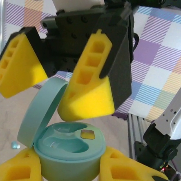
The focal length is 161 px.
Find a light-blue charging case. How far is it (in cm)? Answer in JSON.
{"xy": [70, 161], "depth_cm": 7.1}
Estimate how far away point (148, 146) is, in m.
0.48
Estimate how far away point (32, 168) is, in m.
0.07
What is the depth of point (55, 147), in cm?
7.8
